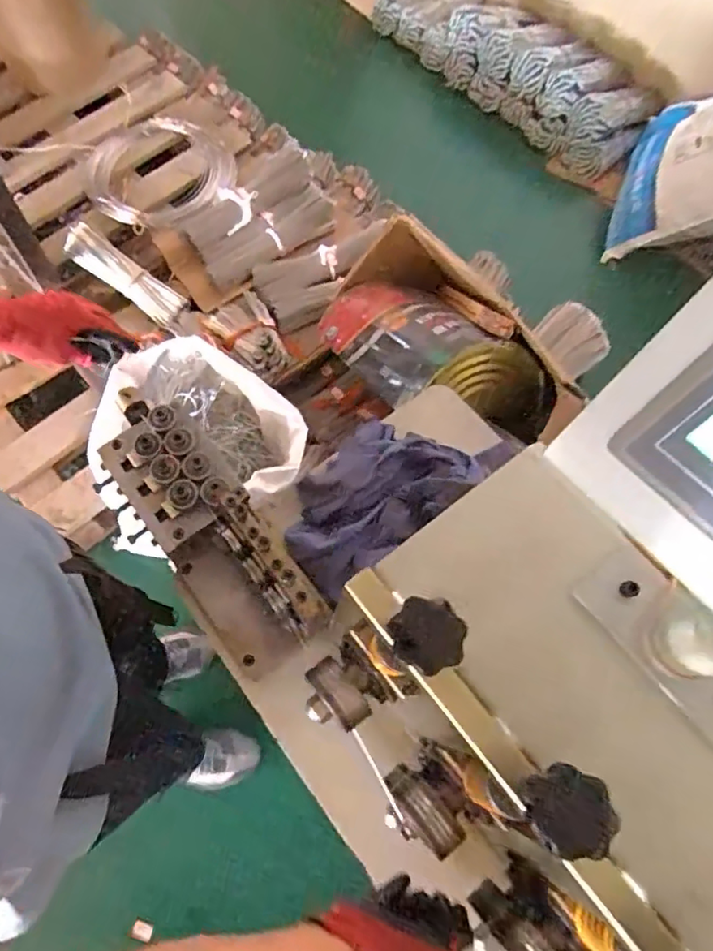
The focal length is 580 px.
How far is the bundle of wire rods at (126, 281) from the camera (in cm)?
133.3
